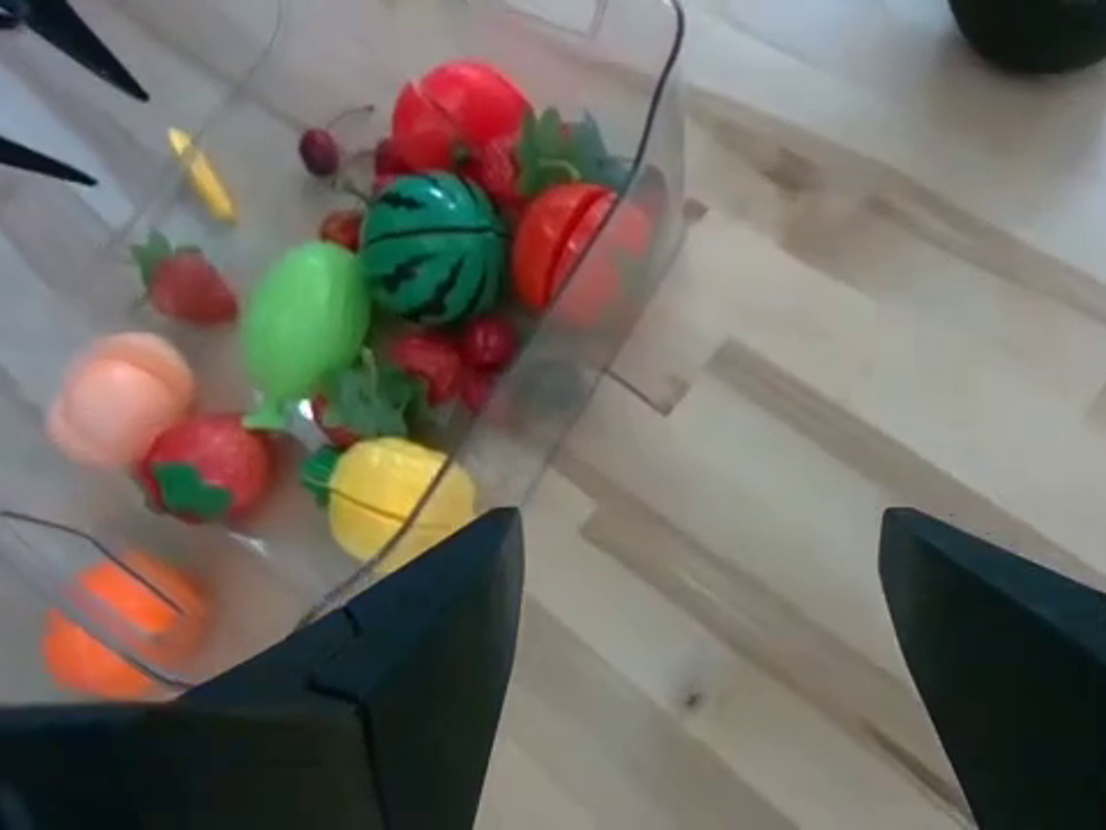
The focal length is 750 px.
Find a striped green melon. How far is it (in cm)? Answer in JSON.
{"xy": [434, 245], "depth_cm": 28.4}
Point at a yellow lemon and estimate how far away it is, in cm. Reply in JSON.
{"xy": [392, 494], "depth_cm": 26.2}
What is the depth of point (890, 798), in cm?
24.8
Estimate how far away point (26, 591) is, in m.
0.33
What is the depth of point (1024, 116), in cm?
32.1
